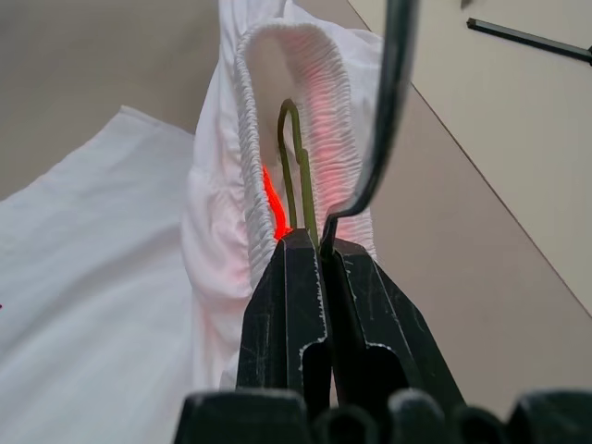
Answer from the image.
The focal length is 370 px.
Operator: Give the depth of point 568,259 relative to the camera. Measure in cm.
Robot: 28 cm.
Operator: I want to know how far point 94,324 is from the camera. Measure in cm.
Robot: 19 cm.
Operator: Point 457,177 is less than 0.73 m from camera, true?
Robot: Yes.
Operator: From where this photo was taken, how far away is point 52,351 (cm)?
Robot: 18 cm.
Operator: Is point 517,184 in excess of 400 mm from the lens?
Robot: No.
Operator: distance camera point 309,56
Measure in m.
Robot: 0.15 m.
